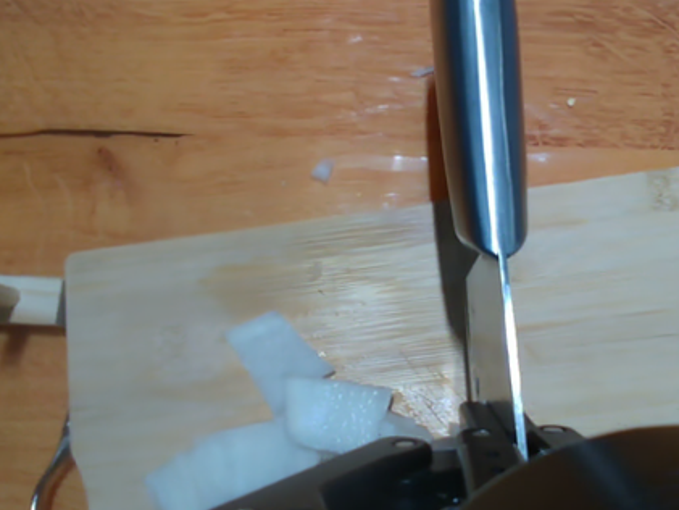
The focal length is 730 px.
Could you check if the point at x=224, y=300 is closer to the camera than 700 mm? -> Yes.
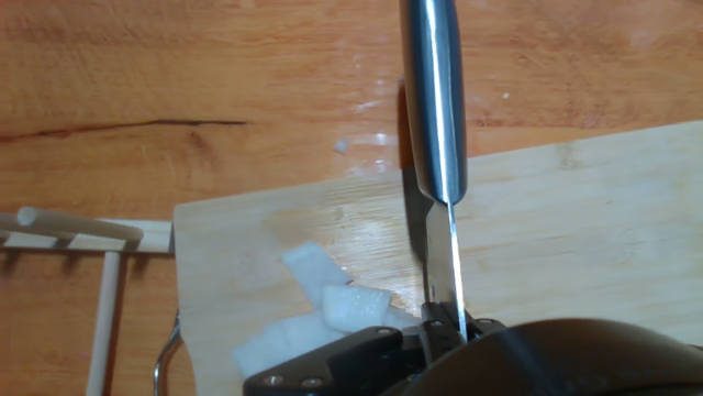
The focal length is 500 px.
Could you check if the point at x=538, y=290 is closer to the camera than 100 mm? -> No.
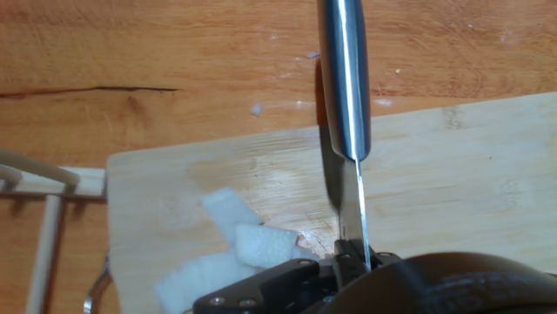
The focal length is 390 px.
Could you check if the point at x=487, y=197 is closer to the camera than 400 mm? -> Yes.
